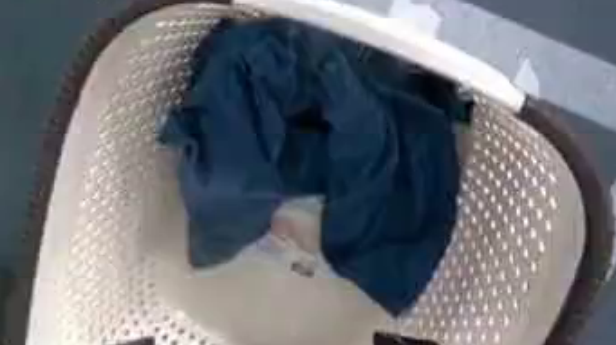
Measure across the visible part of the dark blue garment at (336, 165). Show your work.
True size ≈ 21.5 cm
Opposite edges: (163, 124), (456, 195)
Size in the image = √((456 − 163)² + (195 − 124)²) = 301 px
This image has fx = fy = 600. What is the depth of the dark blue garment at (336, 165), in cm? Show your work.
Distance from the camera = focal length × true size / size in the image = 600 × 21.5 / 301 = 42.9 cm
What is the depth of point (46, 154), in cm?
31.2
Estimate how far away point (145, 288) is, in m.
0.523
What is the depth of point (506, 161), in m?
0.350
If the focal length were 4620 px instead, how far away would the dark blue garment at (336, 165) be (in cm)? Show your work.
Distance from the camera = focal length × true size / size in the image = 4620 × 21.5 / 301 = 330.0 cm
